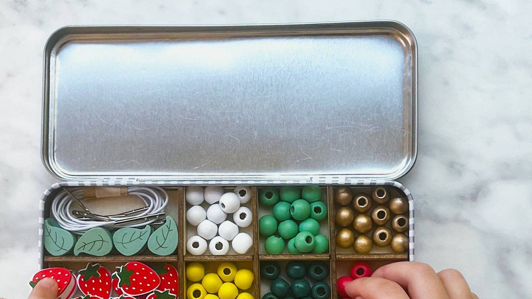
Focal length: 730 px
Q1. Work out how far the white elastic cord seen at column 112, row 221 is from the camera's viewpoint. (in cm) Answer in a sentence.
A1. Looking through the camera, the white elastic cord seen at column 112, row 221 is about 39.3cm away.

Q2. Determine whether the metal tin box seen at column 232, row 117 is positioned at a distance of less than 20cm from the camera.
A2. No

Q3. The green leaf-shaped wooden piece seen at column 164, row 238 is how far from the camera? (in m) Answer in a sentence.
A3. In this image, the depth of the green leaf-shaped wooden piece seen at column 164, row 238 is roughly 0.385m.

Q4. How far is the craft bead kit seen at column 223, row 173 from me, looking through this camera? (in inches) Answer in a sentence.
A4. The estimated depth of the craft bead kit seen at column 223, row 173 from the camera is 15.4in.

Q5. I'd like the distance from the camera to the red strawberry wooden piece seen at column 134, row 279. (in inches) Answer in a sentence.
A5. Looking through the camera, the red strawberry wooden piece seen at column 134, row 279 is about 15.2in away.

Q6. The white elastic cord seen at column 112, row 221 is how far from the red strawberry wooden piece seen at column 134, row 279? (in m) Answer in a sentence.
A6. Measured point to point, the red strawberry wooden piece seen at column 134, row 279 and the white elastic cord seen at column 112, row 221 are 0.034m apart.

